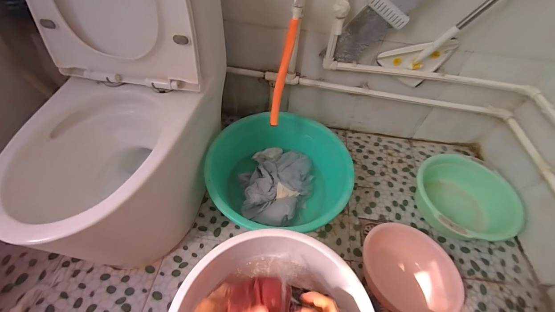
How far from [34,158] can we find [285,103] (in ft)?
2.52

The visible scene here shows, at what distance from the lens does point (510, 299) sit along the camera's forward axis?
0.73m

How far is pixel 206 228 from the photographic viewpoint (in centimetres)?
83.7

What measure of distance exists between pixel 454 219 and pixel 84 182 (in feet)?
3.74

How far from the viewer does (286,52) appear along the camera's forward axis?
2.384ft

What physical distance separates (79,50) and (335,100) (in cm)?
83.4

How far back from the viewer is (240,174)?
2.961 feet

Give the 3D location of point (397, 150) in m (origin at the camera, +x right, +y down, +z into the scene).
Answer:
(0.494, -0.021, 1.054)

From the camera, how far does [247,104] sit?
44.51 inches

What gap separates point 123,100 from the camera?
703 millimetres

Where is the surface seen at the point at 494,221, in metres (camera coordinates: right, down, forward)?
(0.687, 0.207, 0.810)

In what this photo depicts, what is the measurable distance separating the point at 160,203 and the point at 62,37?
513 mm

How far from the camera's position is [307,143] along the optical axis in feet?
3.14

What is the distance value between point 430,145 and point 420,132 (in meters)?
0.08

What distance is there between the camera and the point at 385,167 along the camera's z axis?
100.2 centimetres

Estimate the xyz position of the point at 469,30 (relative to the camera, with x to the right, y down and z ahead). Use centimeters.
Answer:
(54.2, -35.3, 72.1)

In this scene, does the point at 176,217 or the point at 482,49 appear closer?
the point at 176,217

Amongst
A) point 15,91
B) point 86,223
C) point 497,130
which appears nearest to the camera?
point 86,223

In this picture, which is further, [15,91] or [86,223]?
[15,91]

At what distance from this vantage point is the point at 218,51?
0.73m

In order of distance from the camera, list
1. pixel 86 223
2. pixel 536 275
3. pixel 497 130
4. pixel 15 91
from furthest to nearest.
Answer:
pixel 497 130
pixel 15 91
pixel 536 275
pixel 86 223

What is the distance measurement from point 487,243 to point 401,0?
2.535ft
